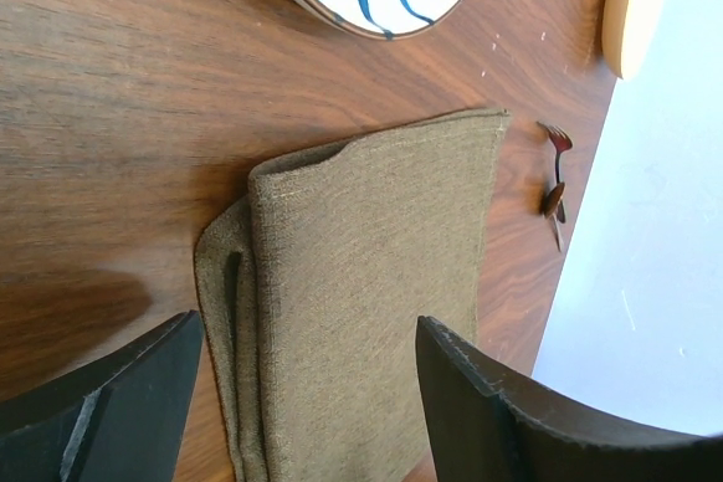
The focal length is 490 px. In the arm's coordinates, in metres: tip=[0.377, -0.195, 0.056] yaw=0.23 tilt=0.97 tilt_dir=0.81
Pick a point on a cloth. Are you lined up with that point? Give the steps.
Cloth: pixel (354, 237)
Going straight down, the gripper lands at: (222, 287)
Error right in the image ≈ 0.077 m
Error up in the image ≈ -0.003 m
Image right, in the arm's axes = (cos(yaw), sin(yaw)) = (cos(0.23), sin(0.23)) = (0.974, 0.228)
Image up, in the arm's axes = (-sin(yaw), cos(yaw)) = (-0.228, 0.974)
Move = error right × image right + error up × image up = 0.077 × (0.974, 0.228) + (-0.003) × (-0.228, 0.974) = (0.076, 0.015) m
New position = tip + move = (0.377, -0.195) + (0.076, 0.015) = (0.453, -0.180) m
Distance to move = √(0.076² + 0.015²) = 0.077 m
Lined up (within 0.02 m)? 0.077 ≥ 0.02, so no
